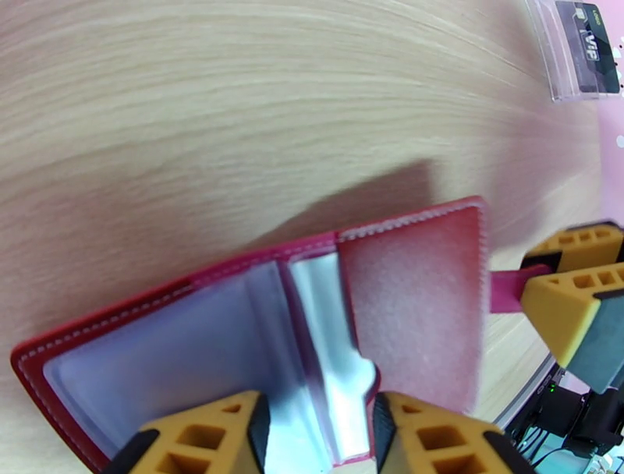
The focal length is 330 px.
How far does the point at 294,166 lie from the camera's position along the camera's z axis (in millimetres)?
91

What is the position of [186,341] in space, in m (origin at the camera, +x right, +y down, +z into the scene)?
(-0.032, 0.024, 0.074)

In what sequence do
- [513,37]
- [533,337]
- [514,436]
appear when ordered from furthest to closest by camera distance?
1. [514,436]
2. [533,337]
3. [513,37]

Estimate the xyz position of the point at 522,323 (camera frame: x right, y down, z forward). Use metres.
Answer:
(0.158, 0.061, 0.207)

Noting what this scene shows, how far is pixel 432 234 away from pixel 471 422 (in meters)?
0.059

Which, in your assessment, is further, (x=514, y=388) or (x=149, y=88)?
(x=514, y=388)

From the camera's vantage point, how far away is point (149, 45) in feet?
0.206

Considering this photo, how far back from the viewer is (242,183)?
0.275 feet

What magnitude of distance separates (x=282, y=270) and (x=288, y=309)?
0.45 inches

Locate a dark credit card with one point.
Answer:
[586, 45]

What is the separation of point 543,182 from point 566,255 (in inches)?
3.61

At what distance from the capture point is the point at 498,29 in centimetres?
13.9

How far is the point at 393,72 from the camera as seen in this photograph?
0.103 metres

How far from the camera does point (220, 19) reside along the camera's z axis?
0.230ft

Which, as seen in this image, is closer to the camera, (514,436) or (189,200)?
(189,200)

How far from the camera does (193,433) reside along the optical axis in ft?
0.225

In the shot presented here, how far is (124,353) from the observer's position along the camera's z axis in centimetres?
6.5

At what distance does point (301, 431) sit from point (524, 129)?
203 millimetres
